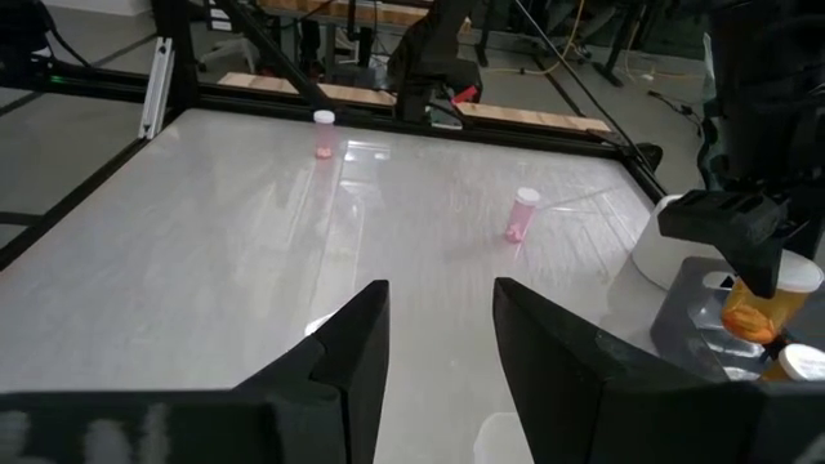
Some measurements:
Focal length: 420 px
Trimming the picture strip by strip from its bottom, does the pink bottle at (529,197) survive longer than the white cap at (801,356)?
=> yes
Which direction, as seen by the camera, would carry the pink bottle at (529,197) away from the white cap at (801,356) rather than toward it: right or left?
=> left
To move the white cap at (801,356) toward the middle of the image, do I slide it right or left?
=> left
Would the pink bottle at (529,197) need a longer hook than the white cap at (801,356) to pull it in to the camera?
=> yes
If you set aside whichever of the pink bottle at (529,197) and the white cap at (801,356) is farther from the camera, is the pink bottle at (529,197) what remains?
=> no
